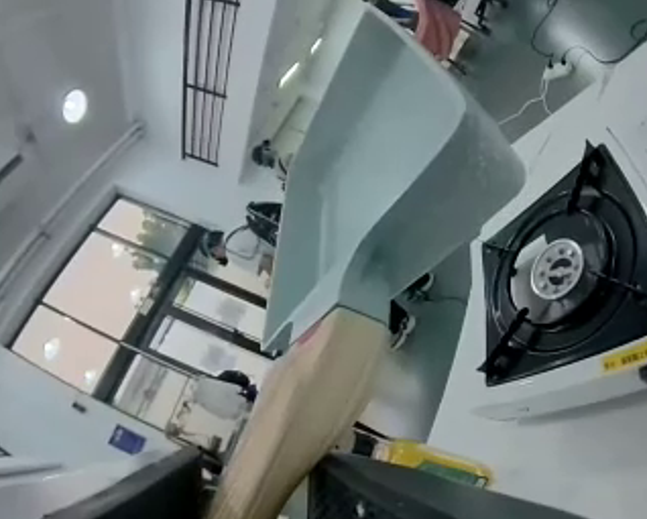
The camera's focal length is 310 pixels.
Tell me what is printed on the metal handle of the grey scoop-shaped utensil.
The handle is wooden, not metal.
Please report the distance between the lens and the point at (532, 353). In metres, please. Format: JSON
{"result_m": 0.30}
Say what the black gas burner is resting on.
The black gas burner is on the white countertop.
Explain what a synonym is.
A synonym is a word that means the same or nearly the same as another word.
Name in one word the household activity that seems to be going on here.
Cooking
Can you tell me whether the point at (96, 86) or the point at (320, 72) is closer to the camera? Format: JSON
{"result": "point at (96, 86)"}
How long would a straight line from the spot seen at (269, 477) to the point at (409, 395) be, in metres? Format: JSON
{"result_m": 2.15}
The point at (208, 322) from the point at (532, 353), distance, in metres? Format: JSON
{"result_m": 4.43}
